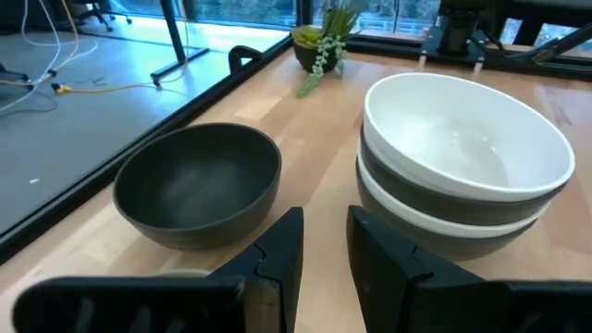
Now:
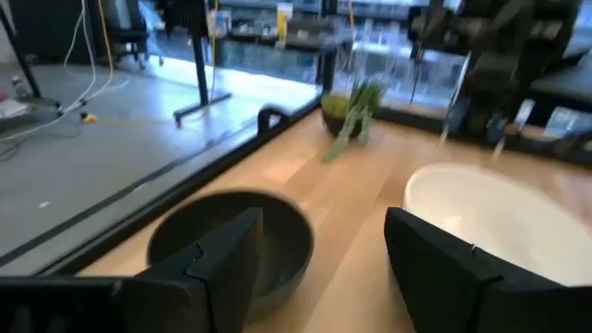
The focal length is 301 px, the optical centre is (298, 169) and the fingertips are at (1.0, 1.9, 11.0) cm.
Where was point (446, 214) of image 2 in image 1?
[411, 125]
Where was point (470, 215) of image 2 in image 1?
[436, 123]
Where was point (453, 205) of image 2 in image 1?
[420, 115]
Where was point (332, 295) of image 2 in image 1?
[307, 215]
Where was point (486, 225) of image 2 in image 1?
[452, 131]
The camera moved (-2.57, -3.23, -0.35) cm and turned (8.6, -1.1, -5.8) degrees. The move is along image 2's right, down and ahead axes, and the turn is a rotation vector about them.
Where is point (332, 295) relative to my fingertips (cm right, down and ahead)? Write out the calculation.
Match in image 1: (307, 215)
Lens distortion: small
With the camera's turn undone = (307, 215) rotated by (-8.6, 1.1, 5.8) degrees = (306, 264)
Shift in y = 264 − 295 = -31 px
Pixels from centre = 264 − 169 = 95 px
Depth = (focal length × move down − pixels from centre × move ahead) ÷ shift = (301 × (-3.23) − 95 × (-0.35)) ÷ (-31) = (-972.23 − (-33.25)) ÷ (-31) = -938.98 ÷ (-31) = 30.3 cm
Right of the camera = (x − centre x) × depth ÷ focal length = (332 − 298) × 30.3 ÷ 301 = 3.4 cm
Down from the camera = (y − centre y) × depth ÷ focal length = (295 − 169) × 30.3 ÷ 301 = 12.7 cm
Offset = (right, down, depth) − fingertips = (3.4, 12.7, 30.3) − (1.0, 1.9, 11.0) = (2.4, 10.8, 19.3) cm
Between the fingers? no
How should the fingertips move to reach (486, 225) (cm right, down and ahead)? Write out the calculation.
Match in image 1: (452, 131)
Lens distortion: small
With the camera's turn undone = (452, 131) rotated by (-8.6, 1.1, 5.8) degrees = (460, 192)
Shift in y = 192 − 225 = -33 px
Pixels from centre = 192 − 169 = 23 px
Depth = (focal length × move down − pixels from centre × move ahead) ÷ shift = (301 × (-3.23) − 23 × (-0.35)) ÷ (-33) = (-972.23 − (-8.05)) ÷ (-33) = -964.18 ÷ (-33) = 29.2 cm
Right of the camera ≈ 18.4 cm
Down from the camera ≈ 5.5 cm
Offset = (right, down, depth) − fingertips = (18.4, 5.5, 29.2) − (1.0, 1.9, 11.0) = (17.4, 3.6, 18.2) cm
Between the fingers? no
